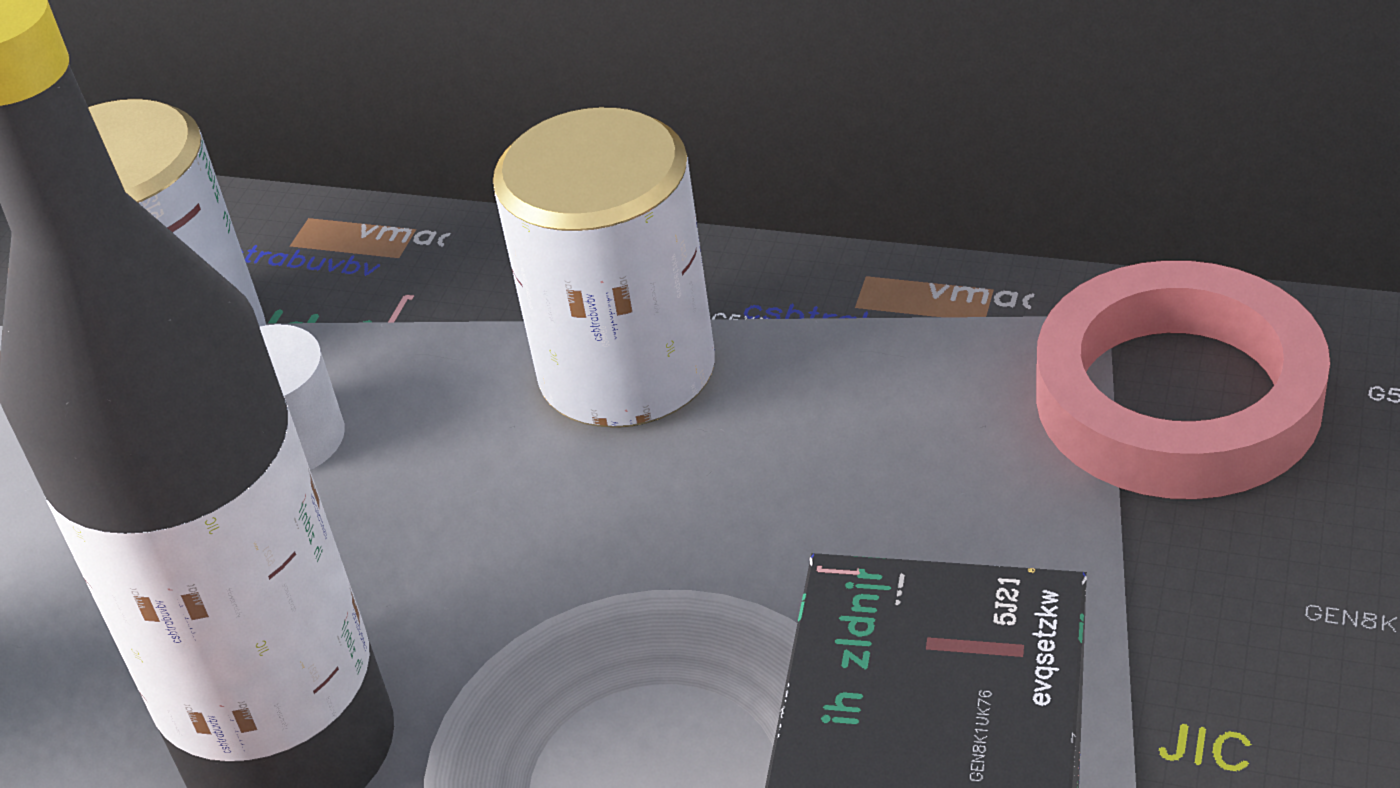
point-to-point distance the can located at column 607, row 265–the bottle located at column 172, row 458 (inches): 8.8
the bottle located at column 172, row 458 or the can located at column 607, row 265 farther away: can
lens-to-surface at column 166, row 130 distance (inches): 31.3
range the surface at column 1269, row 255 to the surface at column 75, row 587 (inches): 27.6
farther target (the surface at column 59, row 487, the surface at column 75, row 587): surface at column 75, row 587
